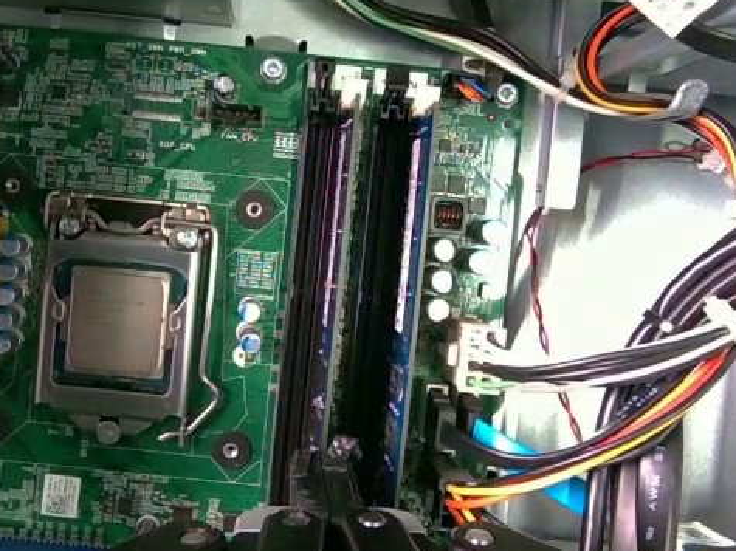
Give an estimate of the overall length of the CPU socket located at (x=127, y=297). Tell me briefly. I make the CPU socket located at (x=127, y=297) about 7.1 centimeters.
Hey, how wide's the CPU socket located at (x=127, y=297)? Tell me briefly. The CPU socket located at (x=127, y=297): about 5.0 centimeters.
